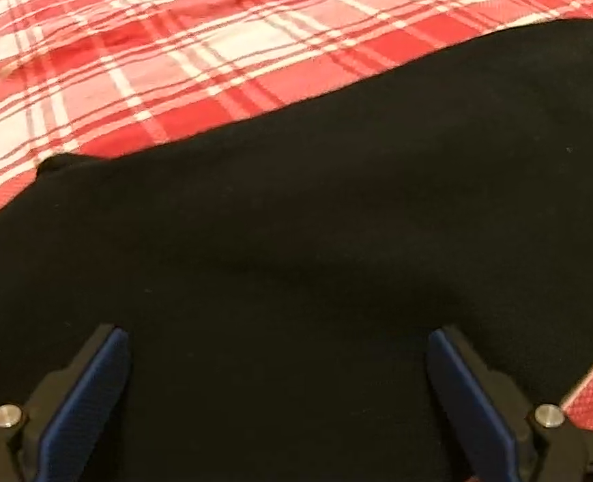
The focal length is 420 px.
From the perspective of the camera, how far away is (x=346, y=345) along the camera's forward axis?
115 mm

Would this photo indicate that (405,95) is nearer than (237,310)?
No

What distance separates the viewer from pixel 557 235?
0.444ft

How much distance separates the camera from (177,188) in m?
0.138

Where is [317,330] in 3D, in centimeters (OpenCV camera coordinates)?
(0.6, 2.5, 11.7)

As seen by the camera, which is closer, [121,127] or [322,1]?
[121,127]

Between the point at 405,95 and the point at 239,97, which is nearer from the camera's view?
the point at 405,95

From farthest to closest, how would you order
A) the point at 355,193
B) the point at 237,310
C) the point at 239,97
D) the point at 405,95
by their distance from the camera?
1. the point at 239,97
2. the point at 405,95
3. the point at 355,193
4. the point at 237,310

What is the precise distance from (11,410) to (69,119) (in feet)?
0.567

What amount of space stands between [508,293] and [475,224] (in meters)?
0.027

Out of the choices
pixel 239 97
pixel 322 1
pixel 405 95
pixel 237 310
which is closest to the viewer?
pixel 237 310

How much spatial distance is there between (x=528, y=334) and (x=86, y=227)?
0.150 m

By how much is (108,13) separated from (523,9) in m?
0.327

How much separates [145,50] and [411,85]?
0.166 meters

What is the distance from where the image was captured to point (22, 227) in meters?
0.128

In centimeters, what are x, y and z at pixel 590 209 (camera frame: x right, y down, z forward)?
(12.3, -1.1, 14.2)

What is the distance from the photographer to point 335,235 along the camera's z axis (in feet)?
0.432

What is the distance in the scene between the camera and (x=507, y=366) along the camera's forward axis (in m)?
0.113

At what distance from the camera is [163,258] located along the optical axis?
126 mm

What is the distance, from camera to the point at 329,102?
0.171 metres

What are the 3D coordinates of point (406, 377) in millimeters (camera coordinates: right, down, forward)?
(31, 38, 110)

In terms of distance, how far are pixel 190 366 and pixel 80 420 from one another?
37 millimetres

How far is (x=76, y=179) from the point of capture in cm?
13.6
